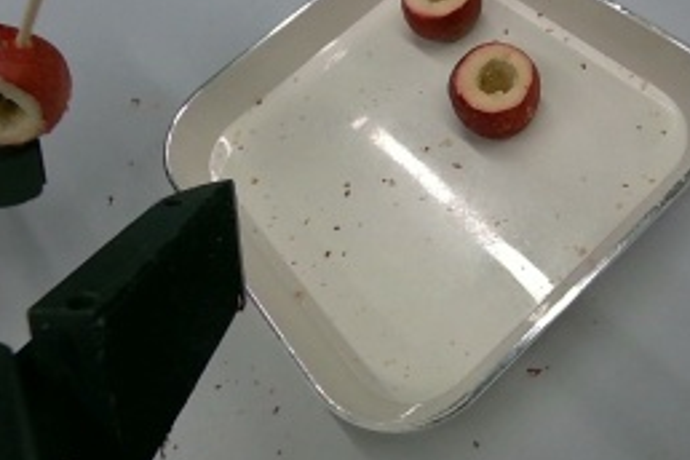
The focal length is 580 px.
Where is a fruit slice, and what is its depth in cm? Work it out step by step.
Location: (493, 78)
Edge pixels: (494, 41), (494, 137)
Apparent size = 137 - 41 = 96 px
Actual size: about 3.2 cm
Depth = focal length * actual size / apparent size = 580 * 3.2 / 96 = 19.3 cm
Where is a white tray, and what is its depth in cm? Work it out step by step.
Location: (431, 234)
Edge pixels: (262, 309), (612, 2)
Apparent size = sqrt((612 - 262)^2 + (309 - 2)^2) = 466 px
Actual size: about 15.1 cm
Depth = focal length * actual size / apparent size = 580 * 15.1 / 466 = 18.8 cm
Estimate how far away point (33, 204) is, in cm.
23.5
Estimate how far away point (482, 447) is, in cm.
15.6
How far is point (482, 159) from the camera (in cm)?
19.5
